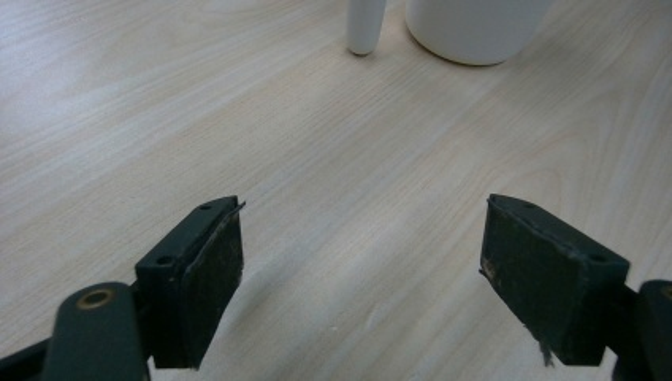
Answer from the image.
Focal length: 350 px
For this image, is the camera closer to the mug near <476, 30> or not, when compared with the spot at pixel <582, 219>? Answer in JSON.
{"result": false}
